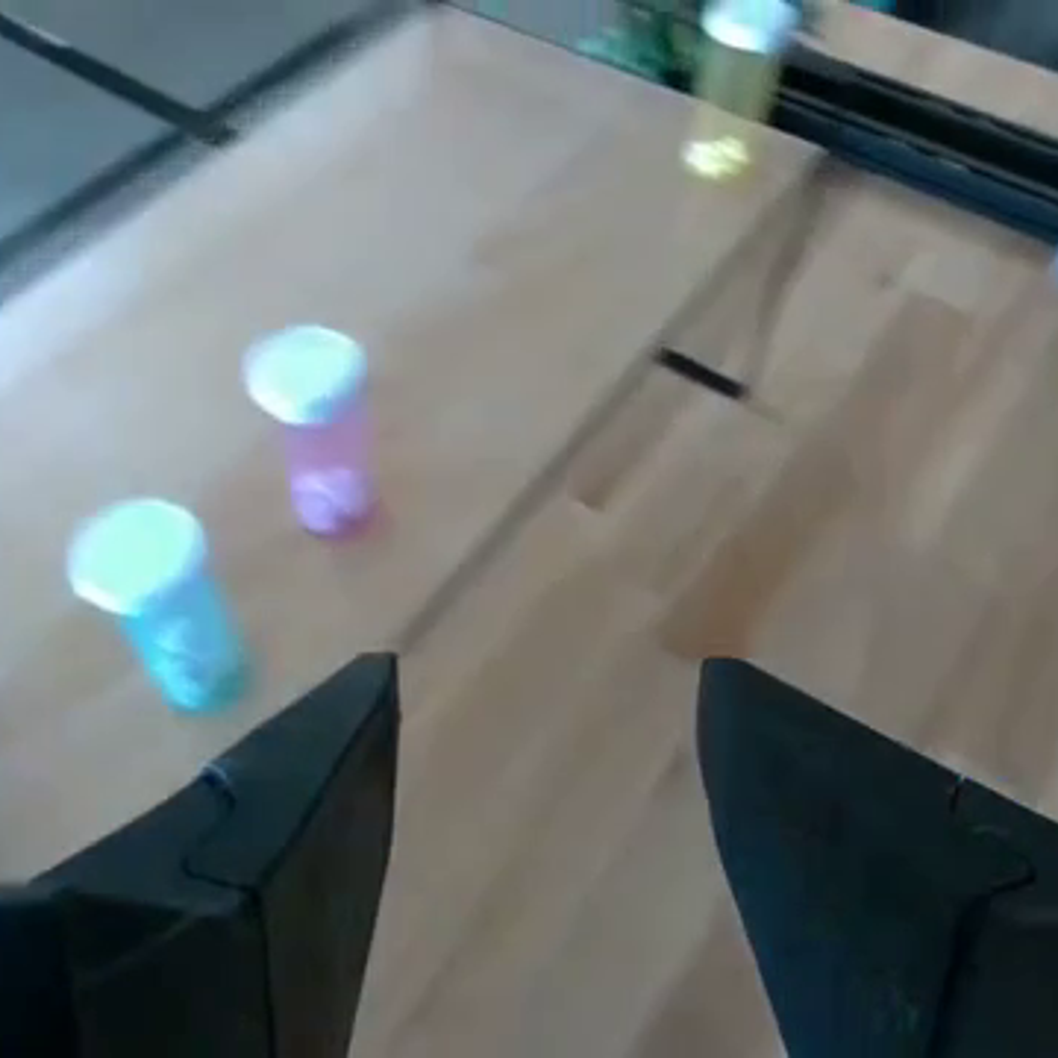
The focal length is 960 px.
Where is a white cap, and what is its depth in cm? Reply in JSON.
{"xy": [307, 362], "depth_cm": 23.9}
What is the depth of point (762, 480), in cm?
47.6
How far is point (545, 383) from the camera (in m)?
0.313
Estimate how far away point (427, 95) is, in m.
0.405
